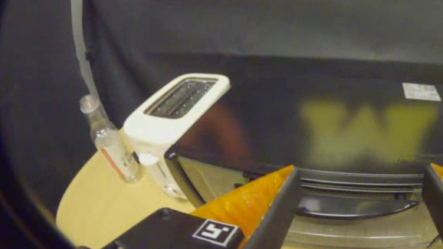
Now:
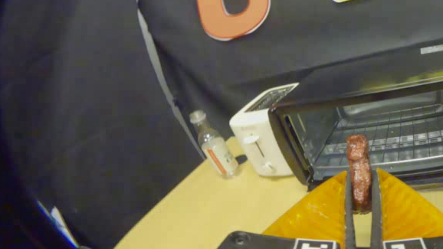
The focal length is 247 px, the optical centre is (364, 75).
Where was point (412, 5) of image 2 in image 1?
[399, 11]
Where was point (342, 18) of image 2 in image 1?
[304, 1]
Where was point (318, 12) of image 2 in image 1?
out of view
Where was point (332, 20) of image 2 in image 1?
[290, 0]
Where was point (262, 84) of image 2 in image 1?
[182, 62]
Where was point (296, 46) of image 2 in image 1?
[232, 25]
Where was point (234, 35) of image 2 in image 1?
out of view
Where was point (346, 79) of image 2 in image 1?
[285, 122]
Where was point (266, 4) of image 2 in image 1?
out of view
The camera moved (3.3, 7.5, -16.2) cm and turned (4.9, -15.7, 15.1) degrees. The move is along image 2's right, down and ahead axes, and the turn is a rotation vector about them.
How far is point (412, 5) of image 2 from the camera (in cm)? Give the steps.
Same point in image 1: (399, 11)
Lens distortion: too large to triangulate
Depth ≈ 62.9 cm
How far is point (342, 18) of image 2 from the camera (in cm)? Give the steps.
Same point in image 1: (304, 1)
Lens distortion: too large to triangulate
Depth ≈ 65.4 cm
